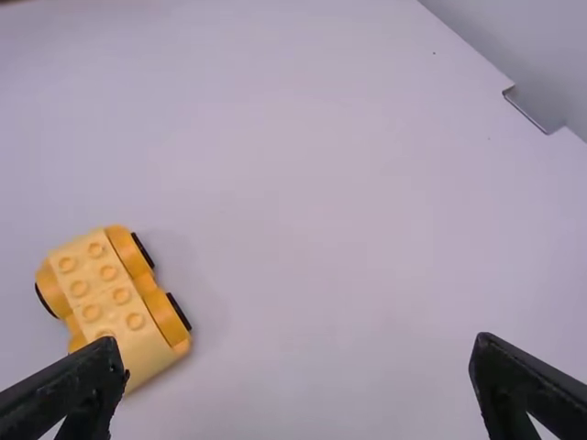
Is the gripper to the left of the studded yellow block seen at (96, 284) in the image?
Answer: No
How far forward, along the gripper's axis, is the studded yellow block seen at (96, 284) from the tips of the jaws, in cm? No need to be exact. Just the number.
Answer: 9
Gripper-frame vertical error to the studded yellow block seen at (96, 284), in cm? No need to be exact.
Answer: down by 4
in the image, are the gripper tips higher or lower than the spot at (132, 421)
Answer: Higher
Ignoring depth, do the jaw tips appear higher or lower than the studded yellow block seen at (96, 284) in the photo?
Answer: Lower
